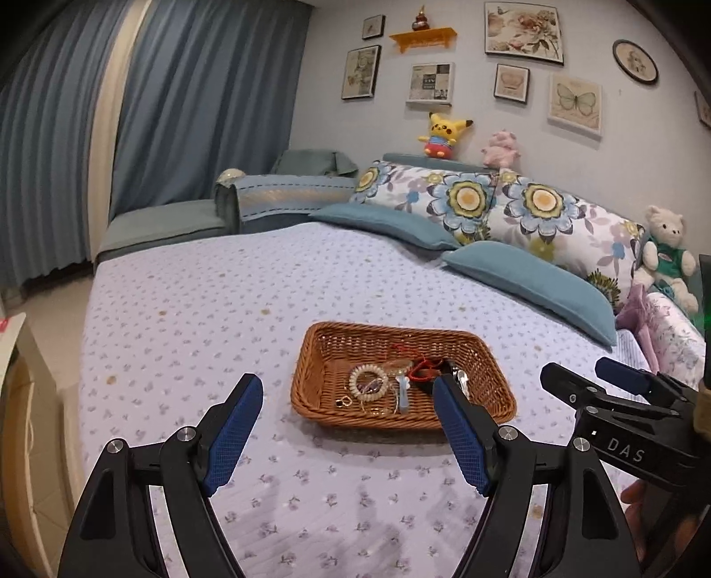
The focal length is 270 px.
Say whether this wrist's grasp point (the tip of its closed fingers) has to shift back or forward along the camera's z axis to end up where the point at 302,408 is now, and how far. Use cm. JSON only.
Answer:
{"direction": "forward", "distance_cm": 15.2}

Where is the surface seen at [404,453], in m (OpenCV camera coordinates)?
(0.067, 0.184, 0.299)

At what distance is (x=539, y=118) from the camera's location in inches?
33.30

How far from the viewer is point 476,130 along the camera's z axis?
1.108m

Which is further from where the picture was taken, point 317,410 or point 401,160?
point 401,160

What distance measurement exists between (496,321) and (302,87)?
2.498 m

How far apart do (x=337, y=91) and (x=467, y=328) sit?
2.035 m

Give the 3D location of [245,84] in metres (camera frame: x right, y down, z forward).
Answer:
(-0.875, -1.855, 1.638)

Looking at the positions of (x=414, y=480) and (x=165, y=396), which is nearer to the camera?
(x=414, y=480)

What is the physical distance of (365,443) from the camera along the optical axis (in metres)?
0.310

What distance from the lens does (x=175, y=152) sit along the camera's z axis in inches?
62.52

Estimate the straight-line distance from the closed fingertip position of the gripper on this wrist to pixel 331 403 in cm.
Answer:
24.5

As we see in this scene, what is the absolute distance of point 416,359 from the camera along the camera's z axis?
40.8 cm

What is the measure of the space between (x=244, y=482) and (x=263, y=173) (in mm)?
2481

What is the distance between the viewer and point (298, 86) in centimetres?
192.4

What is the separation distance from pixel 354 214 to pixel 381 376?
0.857 m

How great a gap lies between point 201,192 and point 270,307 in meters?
1.932

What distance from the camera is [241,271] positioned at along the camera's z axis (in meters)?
0.709

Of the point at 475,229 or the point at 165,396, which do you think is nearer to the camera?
the point at 165,396

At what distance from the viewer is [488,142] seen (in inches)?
42.79

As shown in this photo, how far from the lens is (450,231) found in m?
1.022

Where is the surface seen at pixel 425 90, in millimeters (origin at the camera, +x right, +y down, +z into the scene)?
(436, -1232, 1190)

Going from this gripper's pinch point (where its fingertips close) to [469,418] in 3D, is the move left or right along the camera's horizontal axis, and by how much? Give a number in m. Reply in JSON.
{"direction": "right", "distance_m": 0.045}

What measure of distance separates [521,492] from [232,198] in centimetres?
136.9

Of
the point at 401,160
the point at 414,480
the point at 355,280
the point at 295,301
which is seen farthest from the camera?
the point at 401,160

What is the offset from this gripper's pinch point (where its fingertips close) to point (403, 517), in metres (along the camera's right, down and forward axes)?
(0.057, 0.187, 0.088)

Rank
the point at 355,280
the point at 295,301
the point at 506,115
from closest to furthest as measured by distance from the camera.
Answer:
the point at 295,301, the point at 355,280, the point at 506,115
